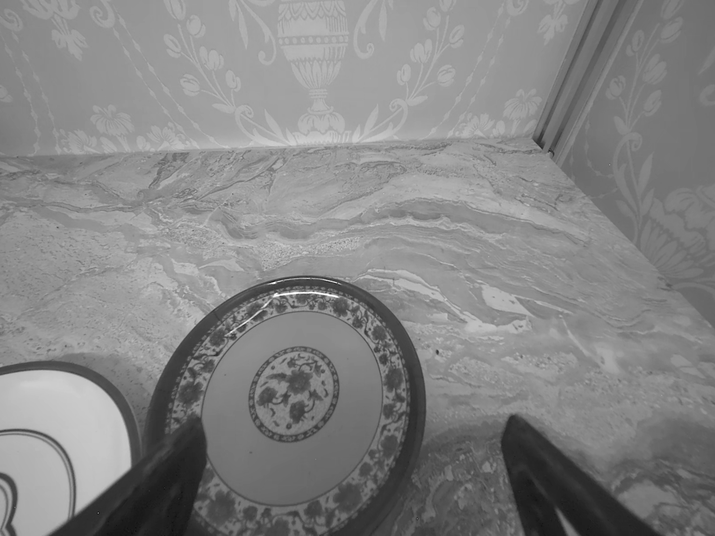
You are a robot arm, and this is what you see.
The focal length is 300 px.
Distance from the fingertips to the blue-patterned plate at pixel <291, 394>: 0.098 metres.
